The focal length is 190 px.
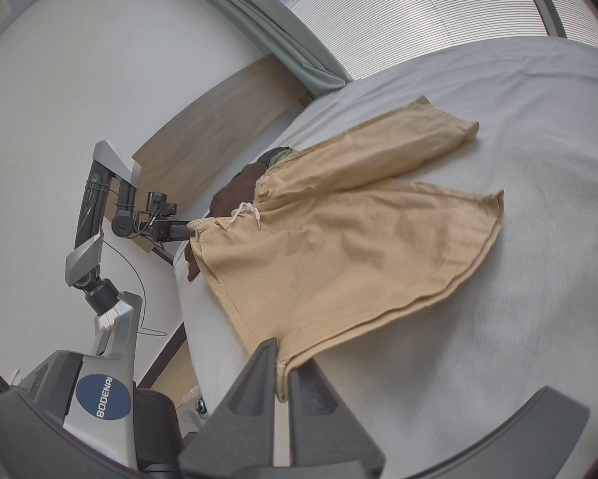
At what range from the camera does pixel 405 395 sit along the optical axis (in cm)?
10.3

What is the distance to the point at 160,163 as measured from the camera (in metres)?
0.78

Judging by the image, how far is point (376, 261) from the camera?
185mm

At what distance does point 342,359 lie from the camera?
149 millimetres

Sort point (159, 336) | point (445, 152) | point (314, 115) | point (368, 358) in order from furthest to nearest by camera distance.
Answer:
1. point (159, 336)
2. point (314, 115)
3. point (445, 152)
4. point (368, 358)

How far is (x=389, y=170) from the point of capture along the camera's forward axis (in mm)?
253

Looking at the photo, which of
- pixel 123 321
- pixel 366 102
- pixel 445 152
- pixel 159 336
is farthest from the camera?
pixel 159 336

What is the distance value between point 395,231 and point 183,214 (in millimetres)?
1010

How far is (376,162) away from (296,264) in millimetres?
186

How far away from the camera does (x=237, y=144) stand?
1.00 metres

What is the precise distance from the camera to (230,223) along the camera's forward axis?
39.0 cm

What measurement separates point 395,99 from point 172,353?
1.69 meters

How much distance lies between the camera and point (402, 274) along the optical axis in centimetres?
15.7

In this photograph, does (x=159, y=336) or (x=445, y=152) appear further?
(x=159, y=336)

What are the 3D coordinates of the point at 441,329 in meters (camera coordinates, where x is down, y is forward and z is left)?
(0.065, 0.118, -0.108)

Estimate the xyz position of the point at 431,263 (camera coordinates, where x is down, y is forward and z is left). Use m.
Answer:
(0.020, 0.146, -0.113)

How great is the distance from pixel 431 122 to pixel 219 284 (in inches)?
17.88

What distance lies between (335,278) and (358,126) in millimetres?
384

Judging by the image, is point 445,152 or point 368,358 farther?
point 445,152

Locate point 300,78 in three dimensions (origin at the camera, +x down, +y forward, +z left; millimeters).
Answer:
(-1064, 1054, -34)

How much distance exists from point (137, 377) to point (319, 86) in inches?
91.06

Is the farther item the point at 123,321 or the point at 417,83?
the point at 417,83

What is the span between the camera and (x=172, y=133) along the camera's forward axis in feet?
2.60
